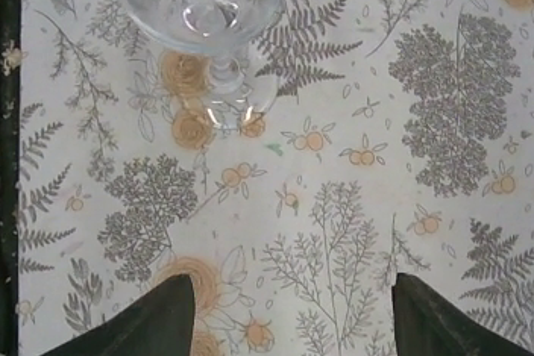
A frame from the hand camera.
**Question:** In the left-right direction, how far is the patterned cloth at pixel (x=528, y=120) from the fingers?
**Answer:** Right 15.8 cm.

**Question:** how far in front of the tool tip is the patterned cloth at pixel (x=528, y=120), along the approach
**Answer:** Roughly 22.9 cm.

